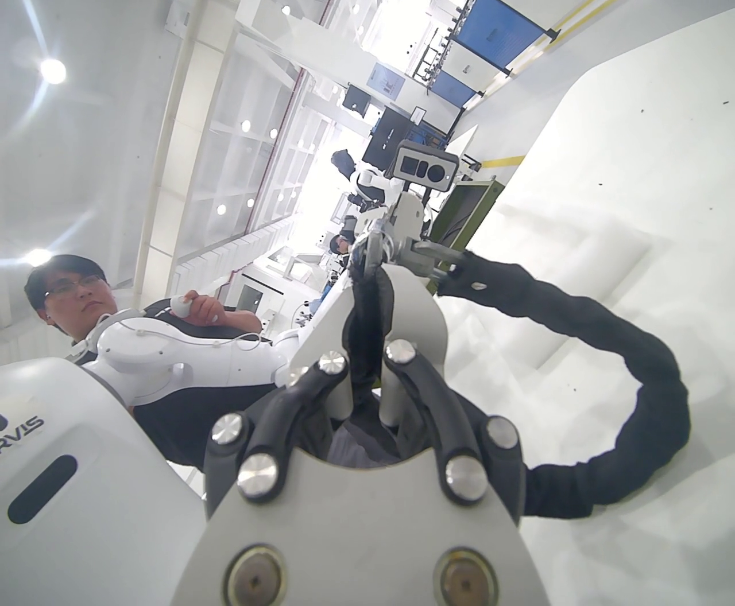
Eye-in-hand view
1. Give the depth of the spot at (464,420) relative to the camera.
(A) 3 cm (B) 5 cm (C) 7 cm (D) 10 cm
C
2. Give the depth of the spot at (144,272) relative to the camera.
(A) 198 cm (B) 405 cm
B
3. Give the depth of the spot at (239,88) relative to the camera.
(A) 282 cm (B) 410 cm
B
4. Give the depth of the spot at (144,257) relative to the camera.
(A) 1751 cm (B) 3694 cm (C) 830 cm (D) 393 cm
D
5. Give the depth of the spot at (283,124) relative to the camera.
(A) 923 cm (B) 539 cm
B
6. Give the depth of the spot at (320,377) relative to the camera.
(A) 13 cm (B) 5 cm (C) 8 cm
C
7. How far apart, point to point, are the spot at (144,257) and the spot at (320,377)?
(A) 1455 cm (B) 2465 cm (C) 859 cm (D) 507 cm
D
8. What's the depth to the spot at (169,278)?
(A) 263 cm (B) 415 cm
B
